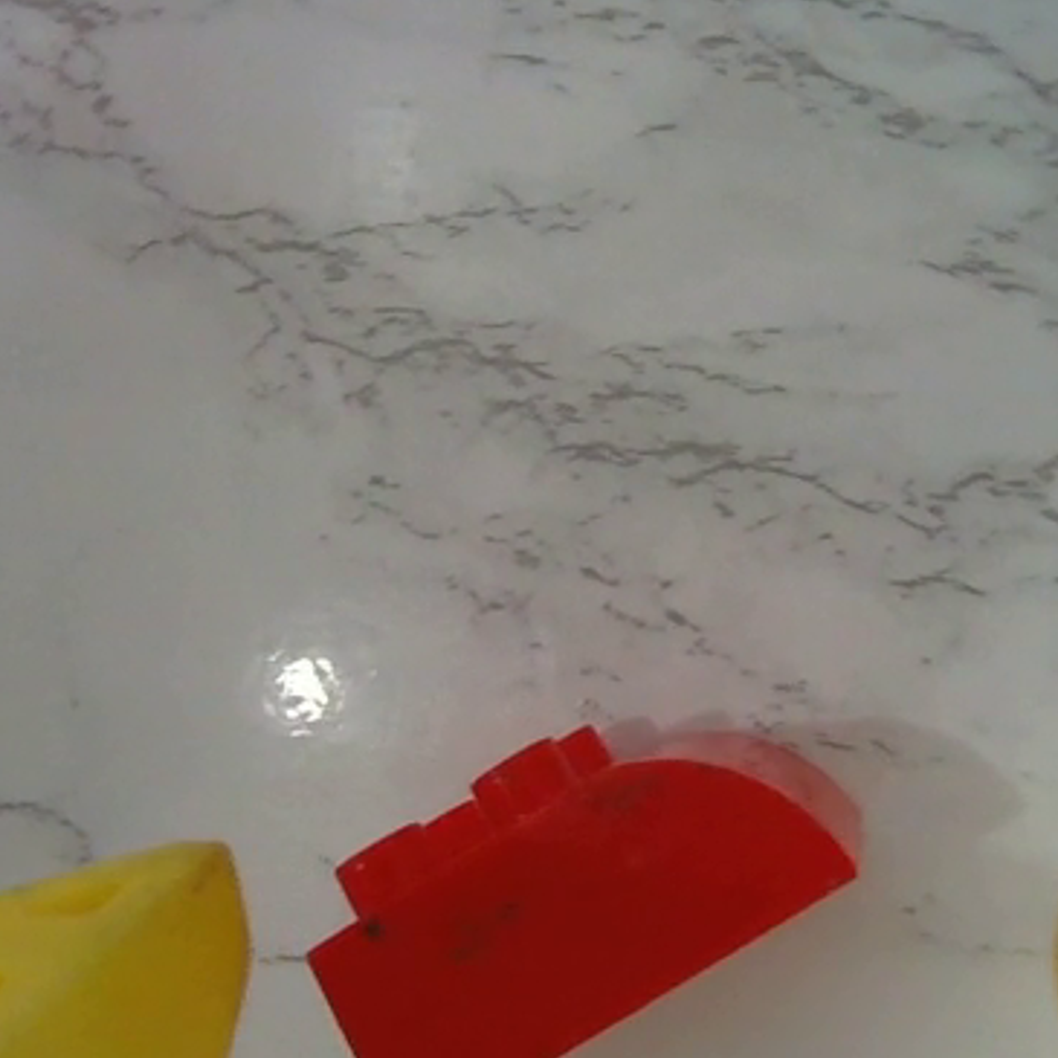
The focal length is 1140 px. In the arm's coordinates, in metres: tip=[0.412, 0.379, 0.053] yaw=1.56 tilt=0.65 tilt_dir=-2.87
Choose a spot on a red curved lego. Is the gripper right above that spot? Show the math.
Red curved lego: pixel (586, 917)
Spot straight below the gripper: (689, 878)
Error right in the picture ≈ -0.010 m
Error up in the picture ≈ -0.004 m
Picture right, in the arm's axes = (cos(yaw), sin(yaw)) = (cos(1.56), sin(1.56)) = (0.011, 1.000)
Picture up, in the arm's axes = (-sin(yaw), cos(yaw)) = (-1.000, 0.011)
Move = error right × picture right + error up × picture up = -0.010 × (0.011, 1.000) + (-0.004) × (-1.000, 0.011) = (0.004, -0.010) m
Target = tip + move = (0.412, 0.379) + (0.004, -0.010) = (0.416, 0.369) m
Length of the move = √(0.004² + (-0.010)²) = 0.011 m
Lined up (within 0.02 m)? 0.011 < 0.02, so yes
